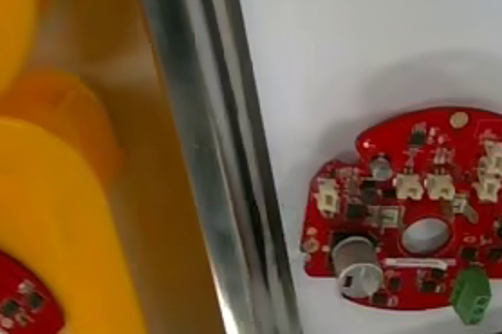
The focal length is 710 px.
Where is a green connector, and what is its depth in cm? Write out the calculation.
Location: (470, 295)
Opposite edges: (471, 268), (471, 324)
Size in pixels = 324 − 268 = 56 px
Physical size ≈ 2.1 cm
Distance = focal length × physical size ÷ size in pixels = 710 × 2.1 ÷ 56 = 26.6 cm
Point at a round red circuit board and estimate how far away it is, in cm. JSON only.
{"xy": [472, 174], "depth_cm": 24.1}
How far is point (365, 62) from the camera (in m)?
0.236
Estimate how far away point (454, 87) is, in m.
0.243
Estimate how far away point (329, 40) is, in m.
0.232
